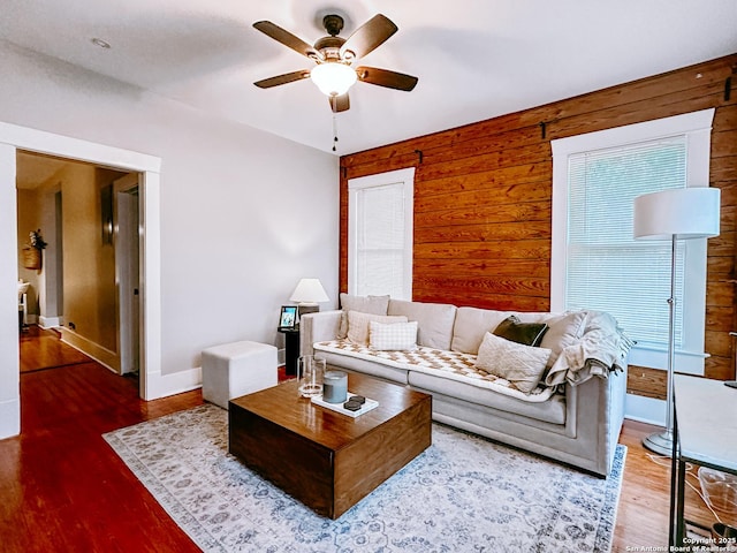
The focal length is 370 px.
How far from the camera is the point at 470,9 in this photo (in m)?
2.19

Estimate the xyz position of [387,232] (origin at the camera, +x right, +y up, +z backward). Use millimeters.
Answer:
(245, 573, -4770)

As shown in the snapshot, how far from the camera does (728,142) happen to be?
8.85 feet

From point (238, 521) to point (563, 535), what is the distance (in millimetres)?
1533

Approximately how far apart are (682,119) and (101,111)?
462 centimetres

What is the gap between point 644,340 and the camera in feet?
9.99

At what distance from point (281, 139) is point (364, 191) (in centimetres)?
124

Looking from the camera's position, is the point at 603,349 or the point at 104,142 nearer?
the point at 603,349

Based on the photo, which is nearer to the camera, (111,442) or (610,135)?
(111,442)

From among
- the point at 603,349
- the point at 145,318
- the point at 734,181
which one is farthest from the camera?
the point at 145,318

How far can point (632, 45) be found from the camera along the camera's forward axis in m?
2.53

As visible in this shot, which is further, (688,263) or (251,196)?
(251,196)

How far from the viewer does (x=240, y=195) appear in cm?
406

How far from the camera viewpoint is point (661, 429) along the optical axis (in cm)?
289

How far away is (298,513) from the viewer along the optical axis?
6.04ft

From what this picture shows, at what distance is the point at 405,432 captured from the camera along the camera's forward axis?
220 centimetres

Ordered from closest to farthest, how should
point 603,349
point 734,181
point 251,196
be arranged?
point 603,349 < point 734,181 < point 251,196

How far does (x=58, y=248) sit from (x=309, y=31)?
6.77 metres

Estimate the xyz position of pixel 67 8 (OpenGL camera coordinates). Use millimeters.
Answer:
(-1813, 1612, -2223)

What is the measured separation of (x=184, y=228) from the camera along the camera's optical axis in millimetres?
3605

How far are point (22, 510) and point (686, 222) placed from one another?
13.3 feet

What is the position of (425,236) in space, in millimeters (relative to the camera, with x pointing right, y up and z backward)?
(677, 472, -4387)

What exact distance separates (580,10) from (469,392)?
2496 millimetres
